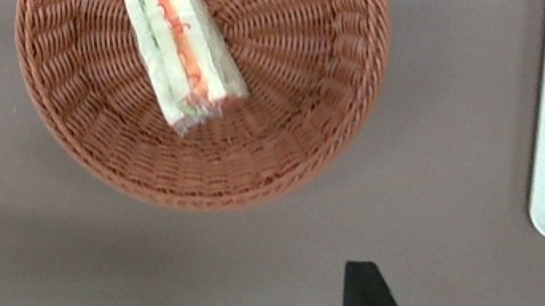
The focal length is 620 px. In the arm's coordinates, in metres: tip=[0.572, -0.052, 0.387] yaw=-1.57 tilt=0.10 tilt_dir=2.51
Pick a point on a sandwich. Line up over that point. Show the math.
Sandwich: at (177, 40)
Spot straight below the gripper: (217, 45)
Offset right in the picture ≈ -0.027 m
Offset up in the picture ≈ 0.006 m
Picture right, in the arm's axes = (cos(yaw), sin(yaw)) = (cos(-1.57), sin(-1.57)) = (0.001, -1.000)
Picture up, in the arm's axes = (-sin(yaw), cos(yaw)) = (1.000, 0.001)
Move = offset right · picture right + offset up · picture up = -0.027 · (0.001, -1.000) + 0.006 · (1.000, 0.001) = (0.006, 0.027) m
New position = tip + move = (0.572, -0.052) + (0.006, 0.027) = (0.578, -0.025) m
Distance to move = √(0.006² + 0.027²) = 0.028 m
Already lined up (within 0.02 m)? 0.028 ≥ 0.02, so no
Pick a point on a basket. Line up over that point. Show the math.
Basket: at (321, 112)
Spot straight below the gripper: (217, 45)
Offset right in the picture ≈ 0.084 m
Offset up in the picture ≈ -0.069 m
Picture right, in the arm's axes = (cos(yaw), sin(yaw)) = (cos(-1.57), sin(-1.57)) = (0.001, -1.000)
Picture up, in the arm's axes = (-sin(yaw), cos(yaw)) = (1.000, 0.001)
Move = offset right · picture right + offset up · picture up = 0.084 · (0.001, -1.000) + (-0.069) · (1.000, 0.001) = (-0.069, -0.084) m
New position = tip + move = (0.572, -0.052) + (-0.069, -0.084) = (0.503, -0.136) m
Distance to move = √((-0.069)² + (-0.084)²) = 0.109 m
Already lined up (within 0.02 m)? 0.109 ≥ 0.02, so no
